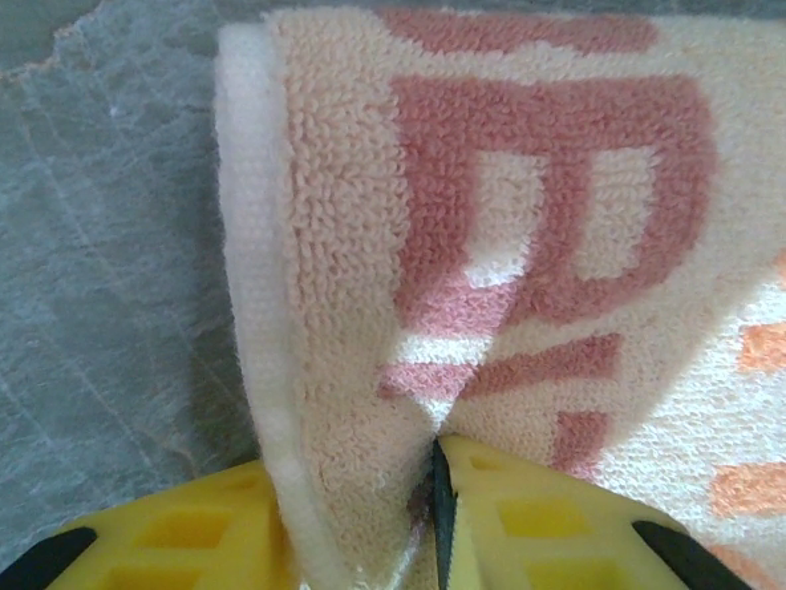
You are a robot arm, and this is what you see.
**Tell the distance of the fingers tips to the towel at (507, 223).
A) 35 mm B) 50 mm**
B) 50 mm

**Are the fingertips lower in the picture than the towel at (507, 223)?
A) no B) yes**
B) yes

